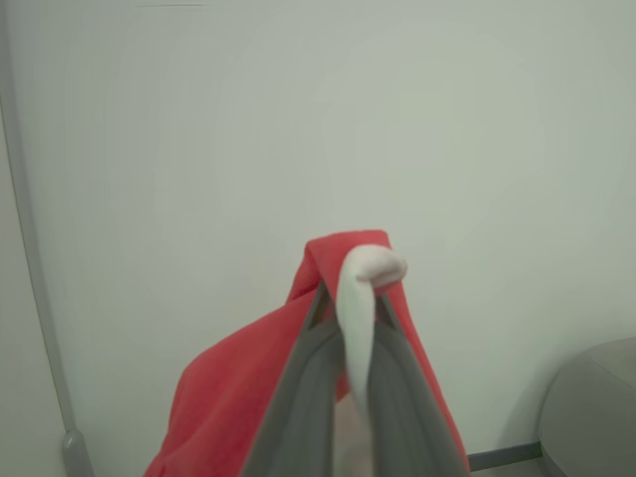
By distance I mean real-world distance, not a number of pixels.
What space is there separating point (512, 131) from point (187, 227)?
21.09 inches

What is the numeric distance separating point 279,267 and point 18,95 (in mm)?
403

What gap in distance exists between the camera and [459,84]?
0.499 m

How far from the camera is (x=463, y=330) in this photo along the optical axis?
61.2 centimetres

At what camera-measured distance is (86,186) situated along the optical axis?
485mm

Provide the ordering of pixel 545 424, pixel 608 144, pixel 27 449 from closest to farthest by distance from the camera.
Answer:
1. pixel 27 449
2. pixel 608 144
3. pixel 545 424

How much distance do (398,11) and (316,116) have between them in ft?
0.625

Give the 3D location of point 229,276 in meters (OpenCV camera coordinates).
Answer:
(-0.132, 0.059, 0.539)

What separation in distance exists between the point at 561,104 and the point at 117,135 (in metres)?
0.686

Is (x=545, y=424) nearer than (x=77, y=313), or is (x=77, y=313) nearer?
(x=77, y=313)

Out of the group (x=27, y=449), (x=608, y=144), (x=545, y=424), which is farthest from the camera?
(x=545, y=424)

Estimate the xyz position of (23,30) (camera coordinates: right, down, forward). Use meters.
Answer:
(-0.362, -0.255, 0.426)

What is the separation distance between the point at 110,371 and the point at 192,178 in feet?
1.068

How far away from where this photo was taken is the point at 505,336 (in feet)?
2.051

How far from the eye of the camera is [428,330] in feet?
1.974

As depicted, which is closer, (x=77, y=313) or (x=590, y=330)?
(x=77, y=313)

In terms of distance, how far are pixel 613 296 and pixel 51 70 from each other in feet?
3.354

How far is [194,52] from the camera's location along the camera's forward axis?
45.4 cm

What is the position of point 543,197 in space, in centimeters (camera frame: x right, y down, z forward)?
(40.3, -7.3, 56.2)

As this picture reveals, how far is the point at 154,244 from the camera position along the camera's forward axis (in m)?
0.514

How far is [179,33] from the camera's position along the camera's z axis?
44.6 cm

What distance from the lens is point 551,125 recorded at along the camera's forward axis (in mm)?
530
